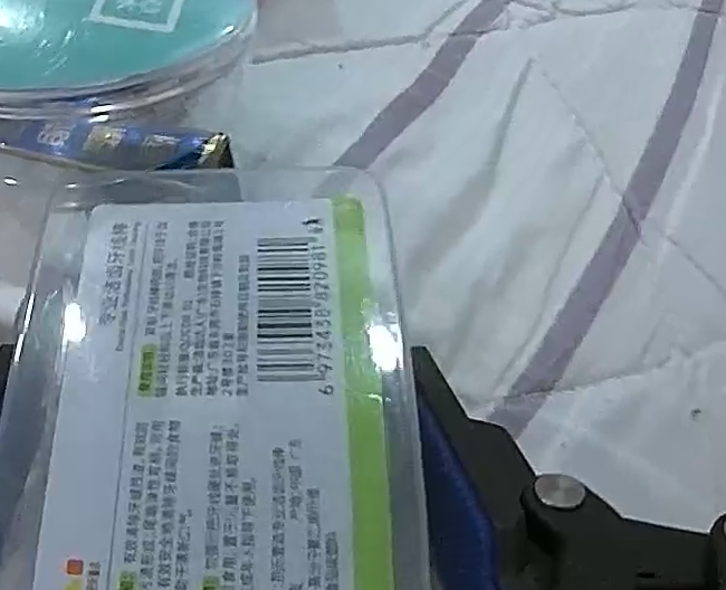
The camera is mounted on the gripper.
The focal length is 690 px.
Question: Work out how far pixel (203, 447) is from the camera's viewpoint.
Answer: Around 3.3in.

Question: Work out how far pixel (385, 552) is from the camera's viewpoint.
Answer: Around 3.2in.

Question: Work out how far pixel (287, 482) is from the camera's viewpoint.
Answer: Around 3.3in.

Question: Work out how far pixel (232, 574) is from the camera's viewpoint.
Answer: Around 3.0in.

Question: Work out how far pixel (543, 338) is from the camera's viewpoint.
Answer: Around 5.2in.

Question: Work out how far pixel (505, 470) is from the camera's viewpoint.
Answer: Around 3.4in.

